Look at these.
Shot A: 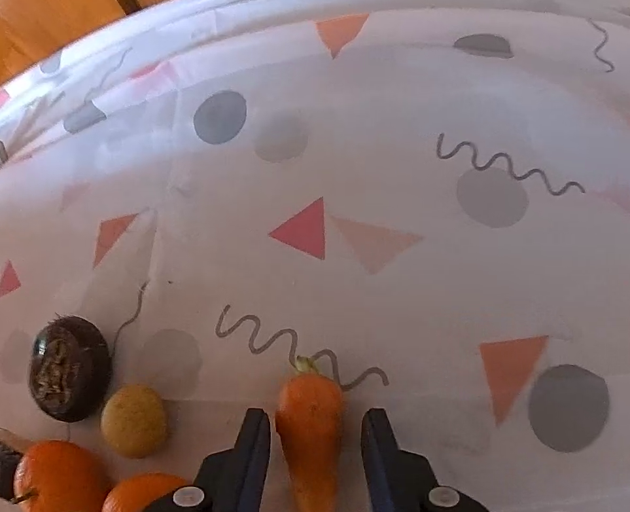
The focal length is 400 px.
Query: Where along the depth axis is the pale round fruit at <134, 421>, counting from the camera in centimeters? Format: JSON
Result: {"result_cm": 12.0}
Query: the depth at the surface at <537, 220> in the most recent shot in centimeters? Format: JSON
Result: {"result_cm": 14.1}
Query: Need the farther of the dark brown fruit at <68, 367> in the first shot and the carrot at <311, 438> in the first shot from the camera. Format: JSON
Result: {"result": "dark brown fruit"}
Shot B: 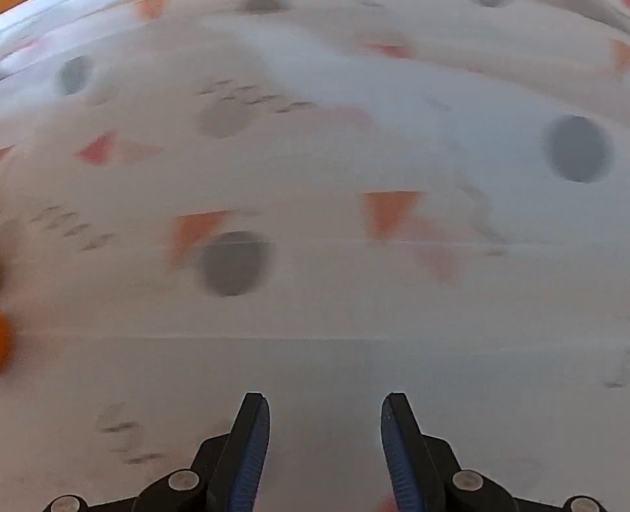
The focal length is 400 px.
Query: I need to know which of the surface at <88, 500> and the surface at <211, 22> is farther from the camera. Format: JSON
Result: {"result": "surface at <211, 22>"}
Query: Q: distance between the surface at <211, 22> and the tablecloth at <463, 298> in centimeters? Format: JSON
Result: {"result_cm": 21.4}
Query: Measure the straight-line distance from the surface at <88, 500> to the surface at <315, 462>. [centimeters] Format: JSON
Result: {"result_cm": 9.9}
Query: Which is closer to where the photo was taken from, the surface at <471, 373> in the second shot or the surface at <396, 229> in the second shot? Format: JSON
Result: {"result": "surface at <471, 373> in the second shot"}
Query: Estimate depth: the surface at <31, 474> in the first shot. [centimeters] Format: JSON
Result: {"result_cm": 10.1}
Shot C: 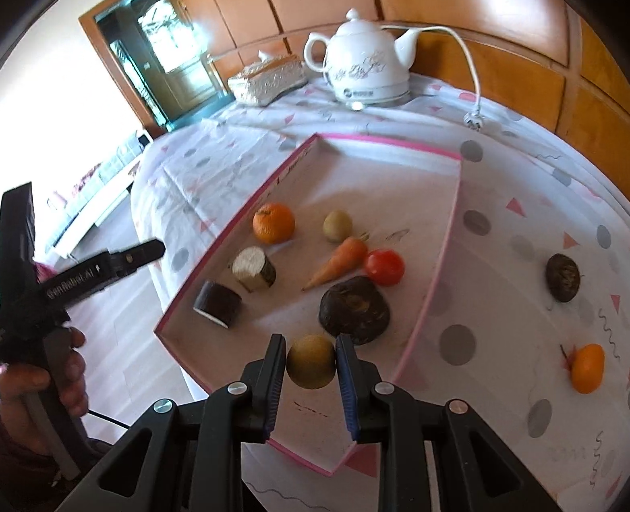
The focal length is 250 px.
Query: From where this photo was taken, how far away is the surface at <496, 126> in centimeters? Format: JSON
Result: {"result_cm": 28.6}
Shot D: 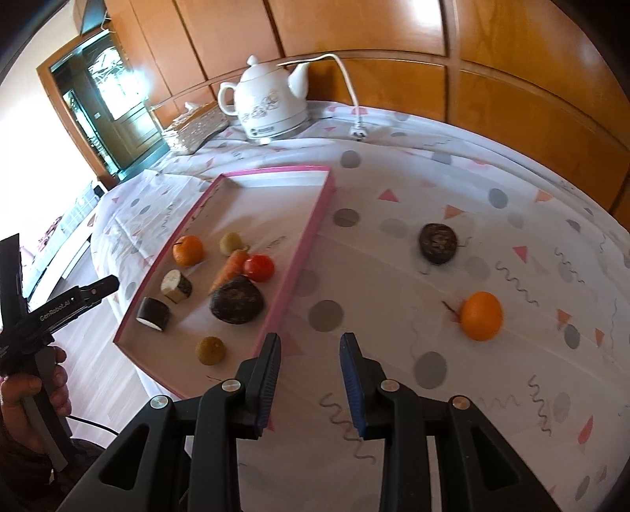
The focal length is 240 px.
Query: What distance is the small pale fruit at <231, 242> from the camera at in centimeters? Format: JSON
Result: {"result_cm": 25.8}
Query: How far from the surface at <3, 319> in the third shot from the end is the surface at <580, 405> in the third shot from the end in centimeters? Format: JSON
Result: {"result_cm": 26.3}
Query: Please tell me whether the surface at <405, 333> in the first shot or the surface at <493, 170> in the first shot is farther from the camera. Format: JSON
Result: {"result": "surface at <493, 170> in the first shot"}
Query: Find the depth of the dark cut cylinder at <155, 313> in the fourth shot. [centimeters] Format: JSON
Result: {"result_cm": 21.8}
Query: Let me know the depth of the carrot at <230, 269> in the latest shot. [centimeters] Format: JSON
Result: {"result_cm": 24.2}
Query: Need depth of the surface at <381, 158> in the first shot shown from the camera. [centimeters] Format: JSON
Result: {"result_cm": 17.1}
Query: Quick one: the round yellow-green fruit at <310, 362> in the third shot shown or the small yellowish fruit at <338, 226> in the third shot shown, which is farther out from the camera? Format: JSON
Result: {"result": "small yellowish fruit"}
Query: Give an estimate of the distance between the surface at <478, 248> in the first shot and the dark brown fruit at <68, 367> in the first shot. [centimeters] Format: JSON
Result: {"result_cm": 16.6}
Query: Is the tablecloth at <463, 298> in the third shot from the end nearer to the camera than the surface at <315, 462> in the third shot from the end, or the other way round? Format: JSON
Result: {"result": "surface at <315, 462> in the third shot from the end"}
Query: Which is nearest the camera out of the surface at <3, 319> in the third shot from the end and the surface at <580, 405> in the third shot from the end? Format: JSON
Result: {"result": "surface at <580, 405> in the third shot from the end"}
